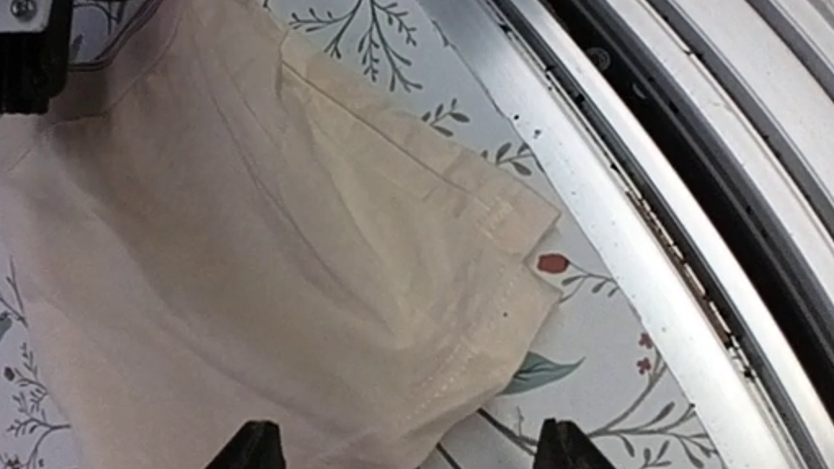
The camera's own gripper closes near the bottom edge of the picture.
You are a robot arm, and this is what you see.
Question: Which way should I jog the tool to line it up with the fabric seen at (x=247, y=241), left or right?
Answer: left

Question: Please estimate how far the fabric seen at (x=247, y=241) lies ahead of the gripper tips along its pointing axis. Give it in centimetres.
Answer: 9.0 centimetres

